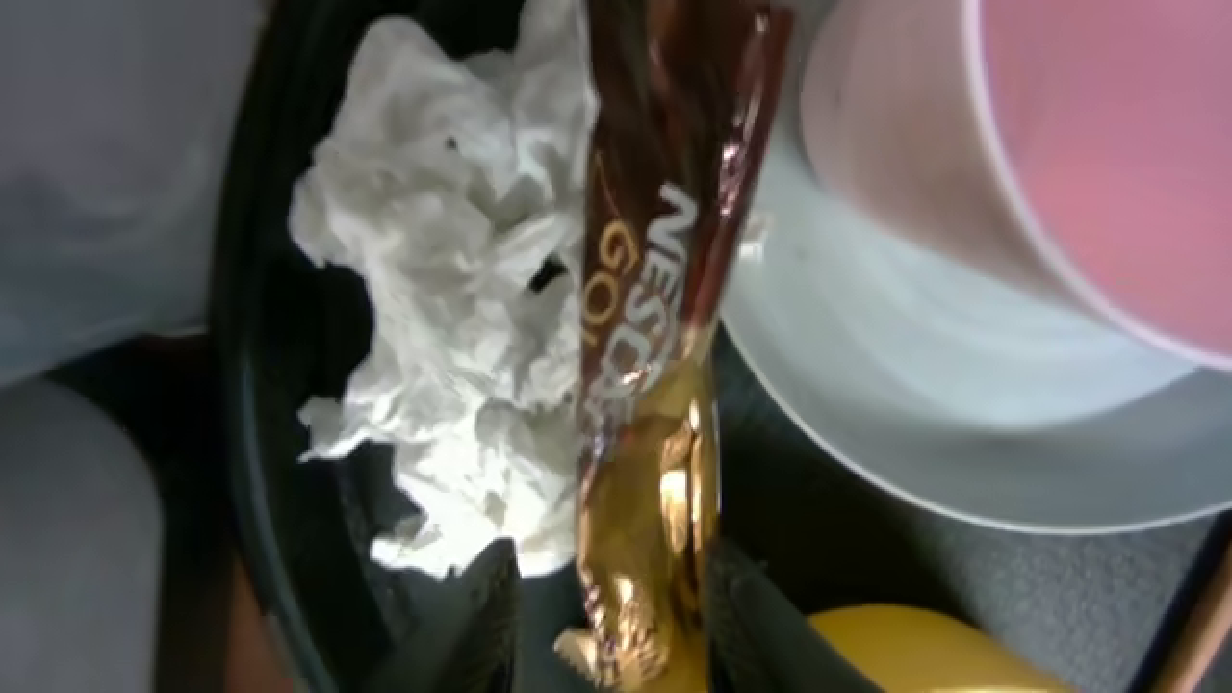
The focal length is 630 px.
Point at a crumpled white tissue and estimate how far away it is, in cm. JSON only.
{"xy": [443, 289], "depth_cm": 11.2}
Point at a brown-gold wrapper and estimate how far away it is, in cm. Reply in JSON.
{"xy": [655, 330], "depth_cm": 9.5}
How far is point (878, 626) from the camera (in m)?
0.147
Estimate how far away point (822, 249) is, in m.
0.145
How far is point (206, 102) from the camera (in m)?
0.127
